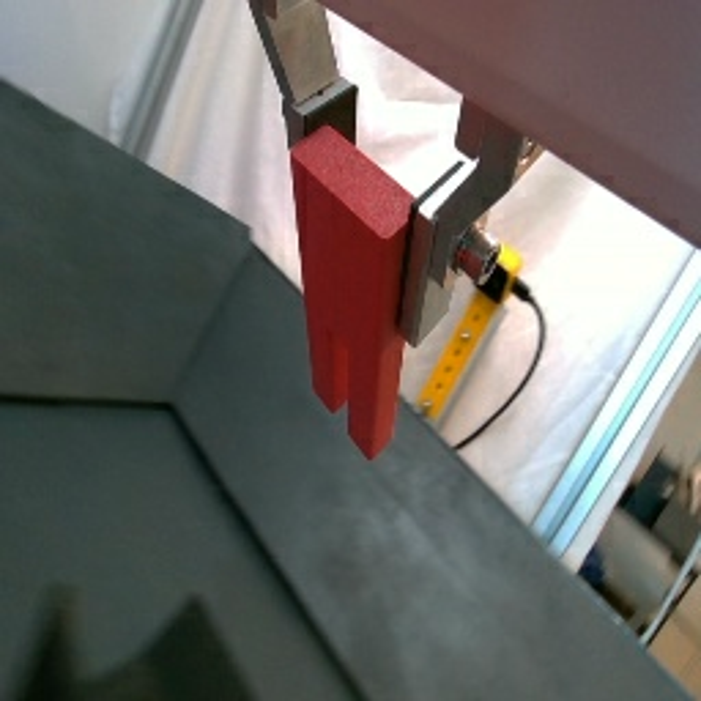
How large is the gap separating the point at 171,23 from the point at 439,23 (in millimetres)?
999

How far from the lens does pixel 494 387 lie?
0.553 m

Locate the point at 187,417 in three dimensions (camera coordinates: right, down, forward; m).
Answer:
(-0.172, 0.054, 0.475)

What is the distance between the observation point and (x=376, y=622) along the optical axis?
0.377 m

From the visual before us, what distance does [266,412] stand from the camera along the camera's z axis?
482 mm

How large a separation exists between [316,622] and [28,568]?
0.218 meters

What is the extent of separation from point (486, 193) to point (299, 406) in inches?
15.88

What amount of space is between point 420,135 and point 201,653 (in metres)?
0.570

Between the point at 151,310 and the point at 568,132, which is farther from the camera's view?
the point at 151,310

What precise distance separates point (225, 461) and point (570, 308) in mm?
425

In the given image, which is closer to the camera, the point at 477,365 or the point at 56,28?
the point at 477,365

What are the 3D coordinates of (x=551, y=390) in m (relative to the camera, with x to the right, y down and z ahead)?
(0.253, 0.033, 0.515)

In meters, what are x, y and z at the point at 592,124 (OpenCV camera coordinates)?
(0.039, -0.027, 0.066)

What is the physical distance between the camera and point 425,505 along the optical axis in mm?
435

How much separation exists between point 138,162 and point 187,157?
44.2 centimetres

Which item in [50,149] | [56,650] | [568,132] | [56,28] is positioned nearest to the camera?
[568,132]

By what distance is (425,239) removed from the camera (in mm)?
108

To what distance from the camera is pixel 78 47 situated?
821mm

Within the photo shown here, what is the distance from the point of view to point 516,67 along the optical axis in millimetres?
71

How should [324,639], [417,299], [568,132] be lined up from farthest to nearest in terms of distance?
[324,639]
[417,299]
[568,132]

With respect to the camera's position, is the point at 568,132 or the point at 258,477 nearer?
the point at 568,132

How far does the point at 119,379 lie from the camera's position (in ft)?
1.418

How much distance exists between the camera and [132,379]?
1.462 feet
